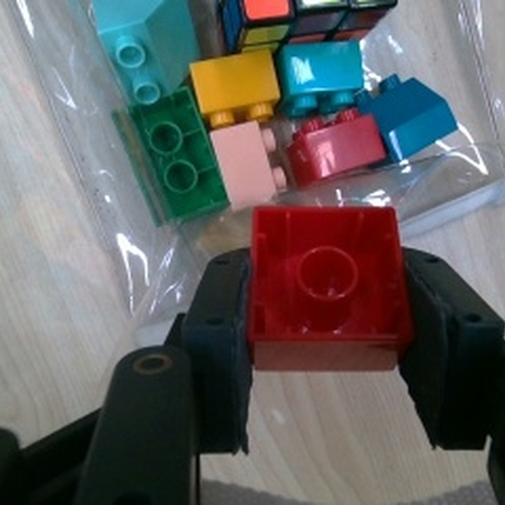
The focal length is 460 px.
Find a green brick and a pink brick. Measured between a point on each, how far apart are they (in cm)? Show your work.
Green brick: pixel (175, 152), depth ~ 18.0 cm
Pink brick: pixel (247, 160), depth ~ 17.7 cm
Difference in the image plane ~ 2.9 cm
Depth difference = 18.0 - 17.7 = 0.3 cm
Total distance = sqrt(difference in the image plane**2 + depth difference**2) = sqrt(2.9**2 + 0.3**2) = 2.9 cm
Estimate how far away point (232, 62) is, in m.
0.17
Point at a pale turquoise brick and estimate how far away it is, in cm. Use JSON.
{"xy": [148, 38], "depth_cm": 15.0}
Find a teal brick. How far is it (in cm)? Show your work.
Location: (320, 72)
Opposite edges: (281, 81), (363, 76)
Size in the image = sqrt((363 - 281)**2 + (81 - 76)**2) = 82 px
True size ~ 3.3 cm
Depth = focal length * true size / size in the image = 460 * 3.3 / 82 = 18.5 cm
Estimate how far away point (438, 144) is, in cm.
22.3
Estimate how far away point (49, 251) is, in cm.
19.8
